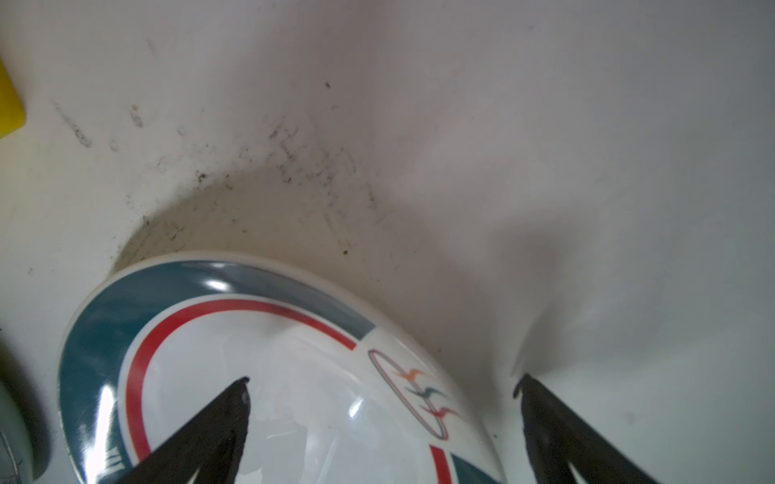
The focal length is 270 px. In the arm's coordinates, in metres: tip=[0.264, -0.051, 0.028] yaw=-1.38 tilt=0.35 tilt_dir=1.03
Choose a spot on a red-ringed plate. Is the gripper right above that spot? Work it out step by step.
Red-ringed plate: at (260, 347)
Going straight down, the gripper lands at: (386, 383)
Gap right in the image ≈ -0.054 m
Gap up in the image ≈ 0.003 m
Image right, in the arm's axes = (cos(yaw), sin(yaw)) = (cos(-1.38), sin(-1.38)) = (0.190, -0.982)
Image up, in the arm's axes = (-sin(yaw), cos(yaw)) = (0.982, 0.190)
Move = gap right × image right + gap up × image up = -0.054 × (0.190, -0.982) + 0.003 × (0.982, 0.190) = (-0.007, 0.054) m
New position = tip + move = (0.264, -0.051) + (-0.007, 0.054) = (0.257, 0.003) m
Distance to move = √((-0.007)² + 0.054²) = 0.054 m
Lined up (within 0.02 m)? 0.054 ≥ 0.02, so no
